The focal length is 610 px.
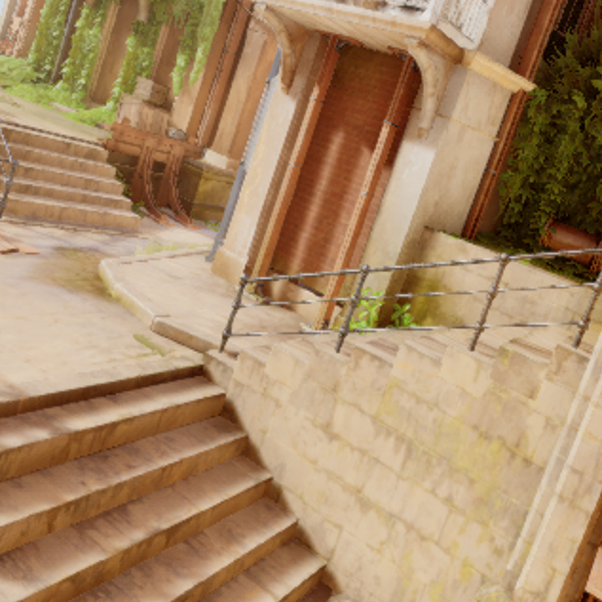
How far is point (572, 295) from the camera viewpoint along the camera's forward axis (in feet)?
24.0

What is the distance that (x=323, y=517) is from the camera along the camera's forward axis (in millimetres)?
6736

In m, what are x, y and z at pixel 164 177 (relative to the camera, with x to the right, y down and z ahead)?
(-3.15, -3.01, 15.00)

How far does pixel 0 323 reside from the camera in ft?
23.3

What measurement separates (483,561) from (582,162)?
619 cm

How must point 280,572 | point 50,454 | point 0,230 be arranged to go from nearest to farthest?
point 50,454
point 280,572
point 0,230

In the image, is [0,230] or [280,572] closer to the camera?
[280,572]

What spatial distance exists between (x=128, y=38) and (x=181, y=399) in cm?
1378

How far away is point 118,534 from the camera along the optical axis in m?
5.64

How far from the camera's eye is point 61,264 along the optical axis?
31.0 feet

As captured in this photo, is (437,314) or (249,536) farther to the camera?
(437,314)

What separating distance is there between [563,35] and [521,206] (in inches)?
120

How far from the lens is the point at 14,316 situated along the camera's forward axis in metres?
7.36

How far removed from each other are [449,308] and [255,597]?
4.20m

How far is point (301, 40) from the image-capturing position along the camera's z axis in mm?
9456

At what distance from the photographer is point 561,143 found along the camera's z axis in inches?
341

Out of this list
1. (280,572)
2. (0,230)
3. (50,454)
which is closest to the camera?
(50,454)

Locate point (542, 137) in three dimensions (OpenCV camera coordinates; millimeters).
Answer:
(3690, -2501, 8626)

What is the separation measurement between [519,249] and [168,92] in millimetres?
12021

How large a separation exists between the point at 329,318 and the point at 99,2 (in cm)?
1413

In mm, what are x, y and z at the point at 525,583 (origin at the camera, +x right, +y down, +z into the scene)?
(1944, 2403, 5247)

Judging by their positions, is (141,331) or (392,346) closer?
(392,346)

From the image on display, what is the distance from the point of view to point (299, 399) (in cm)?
686
